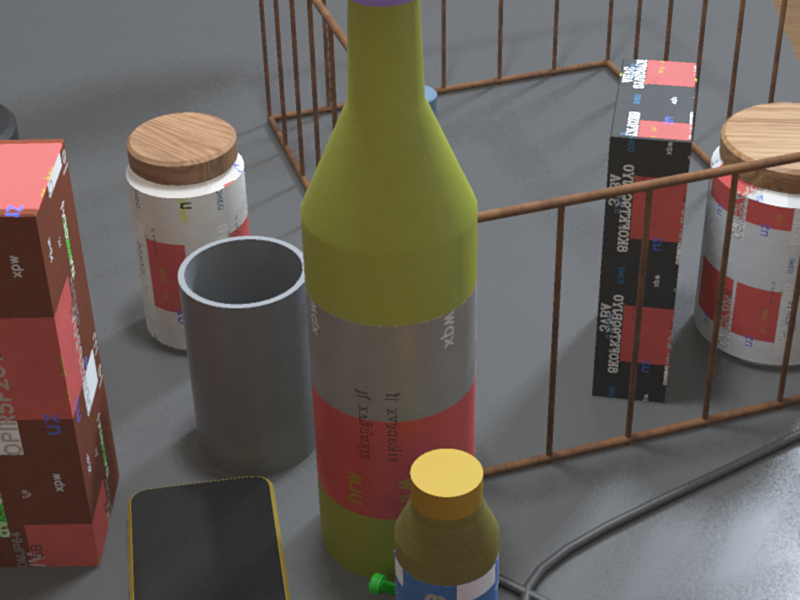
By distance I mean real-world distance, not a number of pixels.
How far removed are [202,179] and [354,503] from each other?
8.33 inches

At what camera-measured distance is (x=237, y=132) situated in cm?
108.9

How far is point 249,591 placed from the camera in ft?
2.29

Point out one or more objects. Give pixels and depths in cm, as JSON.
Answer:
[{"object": "jar", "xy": [181, 205], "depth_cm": 80.4}, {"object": "mug", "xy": [248, 354], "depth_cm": 73.2}]

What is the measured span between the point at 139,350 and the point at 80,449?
0.19 meters

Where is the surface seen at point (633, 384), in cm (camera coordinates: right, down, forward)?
(12.0, 4.4, 76.9)

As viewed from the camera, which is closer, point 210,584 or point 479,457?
point 210,584

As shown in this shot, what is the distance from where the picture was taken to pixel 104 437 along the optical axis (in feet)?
2.43

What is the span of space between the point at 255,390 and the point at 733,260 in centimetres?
27.2

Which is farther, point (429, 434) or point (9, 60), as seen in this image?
point (9, 60)

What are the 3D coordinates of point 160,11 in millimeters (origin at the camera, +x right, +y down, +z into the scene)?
(-204, -246, 1271)

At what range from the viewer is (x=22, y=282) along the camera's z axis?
0.63 m

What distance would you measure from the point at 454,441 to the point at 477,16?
2.124 feet

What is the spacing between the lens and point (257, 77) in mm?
1163

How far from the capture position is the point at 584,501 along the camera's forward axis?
0.76 m

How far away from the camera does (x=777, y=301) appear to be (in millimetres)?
814

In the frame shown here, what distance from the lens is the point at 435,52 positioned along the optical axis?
1194mm

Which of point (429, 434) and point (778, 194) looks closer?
point (429, 434)
